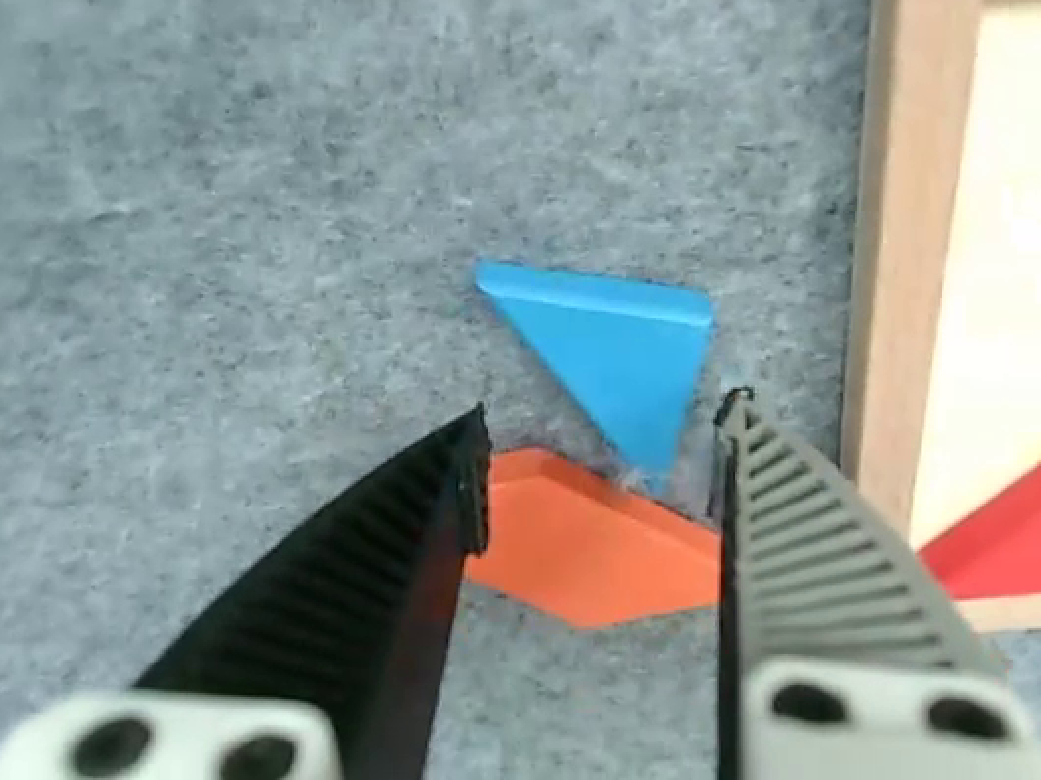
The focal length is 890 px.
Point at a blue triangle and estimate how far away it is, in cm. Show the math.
Pixel: (625, 344)
Opposite edges: (561, 381), (672, 287)
Span in pixels = sqrt((672 - 561)**2 + (381 - 287)**2) = 145 px
True span ~ 2.1 cm
Distance = focal length * true span / span in pixels = 890 * 2.1 / 145 = 12.9 cm
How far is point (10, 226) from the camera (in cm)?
12.7
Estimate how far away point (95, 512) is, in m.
0.155
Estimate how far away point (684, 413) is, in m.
0.135
